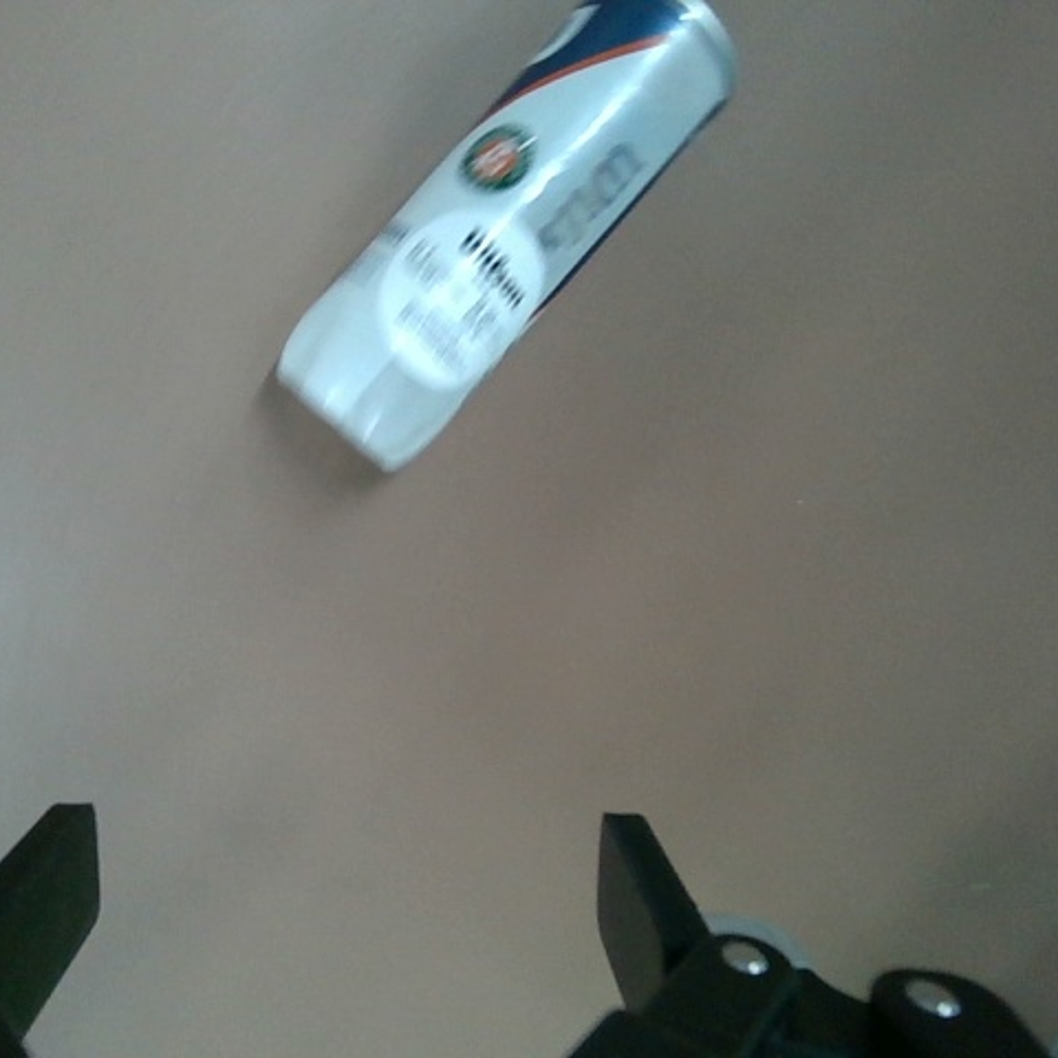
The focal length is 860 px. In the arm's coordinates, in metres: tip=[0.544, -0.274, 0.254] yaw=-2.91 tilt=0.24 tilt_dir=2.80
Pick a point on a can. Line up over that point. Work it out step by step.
Can: at (501, 225)
Where the gripper would land: (273, 553)
Offset right in the picture ≈ 0.090 m
Offset up in the picture ≈ 0.142 m
Picture right, in the arm's axes = (cos(yaw), sin(yaw)) = (cos(-2.91), sin(-2.91)) = (-0.973, -0.230)
Picture up, in the arm's axes = (-sin(yaw), cos(yaw)) = (0.230, -0.973)
Move = offset right * picture right + offset up * picture up = 0.090 * (-0.973, -0.230) + 0.142 * (0.230, -0.973) = (-0.055, -0.159) m
Goal = tip + move = (0.544, -0.274) + (-0.055, -0.159) = (0.489, -0.433) m
Distance to move = sqrt((-0.055)^2 + (-0.159)^2) = 0.168 m
Lined up before moving (within 0.02 m)? 0.168 >= 0.02, so no
